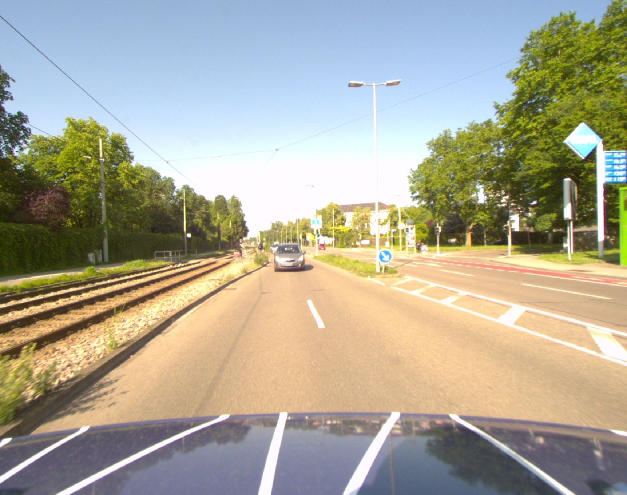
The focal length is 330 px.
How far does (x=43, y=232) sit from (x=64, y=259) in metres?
2.64

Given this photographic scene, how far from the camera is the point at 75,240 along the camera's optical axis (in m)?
22.3

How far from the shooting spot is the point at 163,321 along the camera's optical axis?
694cm

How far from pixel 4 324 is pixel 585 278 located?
2023 cm

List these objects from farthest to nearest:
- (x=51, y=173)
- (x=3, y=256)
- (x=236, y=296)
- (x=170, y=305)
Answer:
(x=51, y=173) > (x=3, y=256) > (x=236, y=296) > (x=170, y=305)

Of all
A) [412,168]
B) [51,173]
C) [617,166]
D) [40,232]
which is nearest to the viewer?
[40,232]

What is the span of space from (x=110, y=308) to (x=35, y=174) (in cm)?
2120

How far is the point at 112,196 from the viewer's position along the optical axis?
38215 millimetres

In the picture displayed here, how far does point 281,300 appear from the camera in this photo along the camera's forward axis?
32.2 ft

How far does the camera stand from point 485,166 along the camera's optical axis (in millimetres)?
56289

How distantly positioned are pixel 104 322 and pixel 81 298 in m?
5.05

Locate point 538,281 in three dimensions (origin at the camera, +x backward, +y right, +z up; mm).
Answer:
(-13881, 8701, -1326)

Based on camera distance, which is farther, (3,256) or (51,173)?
(51,173)

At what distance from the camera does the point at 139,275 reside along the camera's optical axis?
758 inches

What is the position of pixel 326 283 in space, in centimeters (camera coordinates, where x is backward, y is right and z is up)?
(-1305, 42, -142)

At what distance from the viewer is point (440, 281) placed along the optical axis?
13.6 m

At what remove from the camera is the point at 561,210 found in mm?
29829

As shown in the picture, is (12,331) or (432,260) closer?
(12,331)

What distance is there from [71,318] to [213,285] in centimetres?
556

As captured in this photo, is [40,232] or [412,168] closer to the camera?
[40,232]

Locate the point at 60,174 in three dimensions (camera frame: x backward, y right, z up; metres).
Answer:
(-34.50, -28.37, 8.20)

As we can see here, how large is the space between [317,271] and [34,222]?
59.2ft

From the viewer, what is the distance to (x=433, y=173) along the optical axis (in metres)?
54.3
